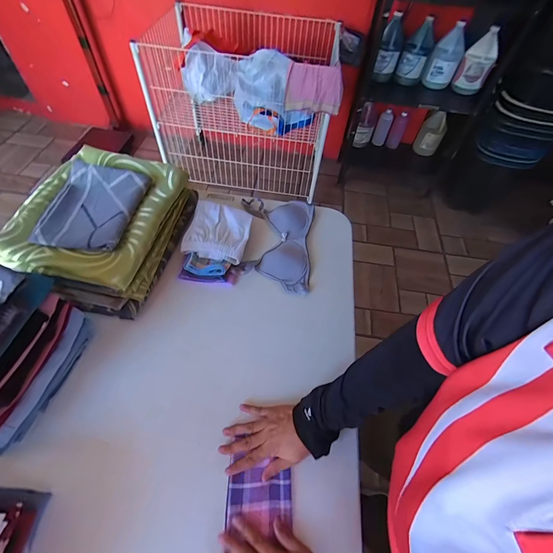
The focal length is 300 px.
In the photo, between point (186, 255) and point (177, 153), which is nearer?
point (186, 255)

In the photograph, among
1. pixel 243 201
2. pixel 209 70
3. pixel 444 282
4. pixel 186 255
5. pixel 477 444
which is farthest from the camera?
pixel 444 282

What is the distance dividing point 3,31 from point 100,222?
2.263m

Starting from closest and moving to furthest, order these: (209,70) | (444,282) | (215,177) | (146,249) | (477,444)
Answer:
(477,444) → (146,249) → (209,70) → (444,282) → (215,177)

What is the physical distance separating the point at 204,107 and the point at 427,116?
4.243 ft

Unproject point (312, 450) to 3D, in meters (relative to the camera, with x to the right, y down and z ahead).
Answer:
(0.058, 0.276, 0.467)

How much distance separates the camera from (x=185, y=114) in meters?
1.510

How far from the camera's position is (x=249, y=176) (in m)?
1.802

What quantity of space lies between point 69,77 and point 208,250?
87.92 inches

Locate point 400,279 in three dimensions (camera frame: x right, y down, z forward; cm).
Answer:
(67.3, 1.4, 160.6)

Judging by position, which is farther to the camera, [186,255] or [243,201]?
[243,201]

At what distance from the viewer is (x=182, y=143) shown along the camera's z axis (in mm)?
1623

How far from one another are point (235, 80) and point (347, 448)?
1.498m

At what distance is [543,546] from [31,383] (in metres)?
0.620

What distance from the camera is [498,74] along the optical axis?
1.397 m

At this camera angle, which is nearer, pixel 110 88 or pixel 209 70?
pixel 209 70

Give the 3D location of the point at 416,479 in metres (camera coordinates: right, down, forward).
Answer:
(0.133, 0.194, 0.281)

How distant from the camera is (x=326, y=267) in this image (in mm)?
744

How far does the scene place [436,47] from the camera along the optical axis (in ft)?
4.705

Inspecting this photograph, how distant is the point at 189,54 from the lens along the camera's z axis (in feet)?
4.174

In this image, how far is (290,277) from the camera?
26.90 inches

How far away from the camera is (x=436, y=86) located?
5.047 feet

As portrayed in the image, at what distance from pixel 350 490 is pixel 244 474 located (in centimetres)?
19.2
